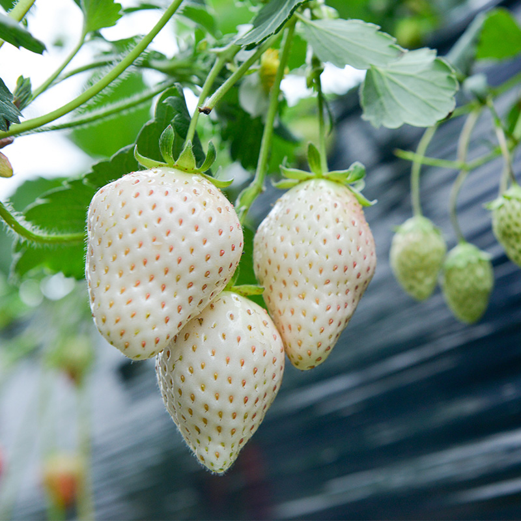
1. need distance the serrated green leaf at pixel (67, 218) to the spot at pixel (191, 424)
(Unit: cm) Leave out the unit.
8.1
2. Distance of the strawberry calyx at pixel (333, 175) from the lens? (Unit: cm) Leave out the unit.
18.4
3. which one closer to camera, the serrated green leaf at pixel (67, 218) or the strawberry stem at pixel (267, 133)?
strawberry stem
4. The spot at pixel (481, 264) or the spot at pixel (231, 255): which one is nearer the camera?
spot at pixel (231, 255)
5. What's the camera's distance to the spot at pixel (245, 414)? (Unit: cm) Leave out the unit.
16.4
